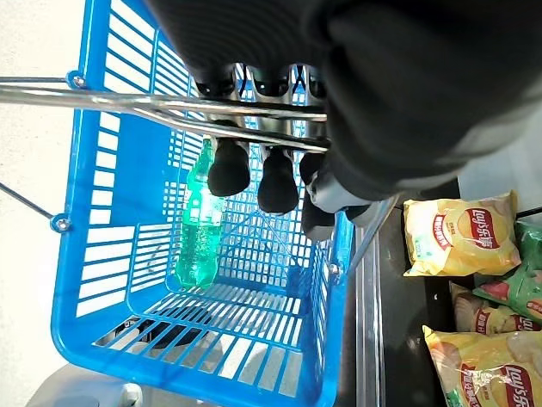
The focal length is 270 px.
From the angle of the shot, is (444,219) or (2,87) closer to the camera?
(2,87)

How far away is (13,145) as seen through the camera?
86.1cm

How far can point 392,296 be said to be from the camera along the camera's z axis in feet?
1.502

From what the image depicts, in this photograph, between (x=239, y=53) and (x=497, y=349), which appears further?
(x=497, y=349)

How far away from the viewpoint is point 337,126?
70 millimetres

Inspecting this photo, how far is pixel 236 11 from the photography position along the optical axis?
0.063 metres

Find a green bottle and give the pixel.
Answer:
(197, 230)

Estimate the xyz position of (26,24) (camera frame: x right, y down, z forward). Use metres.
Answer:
(-0.816, -0.596, 0.935)

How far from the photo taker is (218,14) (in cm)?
6.5

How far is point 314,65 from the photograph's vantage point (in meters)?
0.075

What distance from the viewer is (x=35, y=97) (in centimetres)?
11.0

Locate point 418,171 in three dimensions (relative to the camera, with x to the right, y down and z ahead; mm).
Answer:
(36, -8, 66)

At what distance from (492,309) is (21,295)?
118.5 centimetres

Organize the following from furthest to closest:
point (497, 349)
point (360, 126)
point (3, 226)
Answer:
point (3, 226)
point (497, 349)
point (360, 126)

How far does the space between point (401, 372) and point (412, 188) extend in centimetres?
47.8

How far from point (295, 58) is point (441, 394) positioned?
1.861ft

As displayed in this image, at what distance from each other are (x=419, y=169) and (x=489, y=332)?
0.485 metres

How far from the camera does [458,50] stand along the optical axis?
0.045 metres
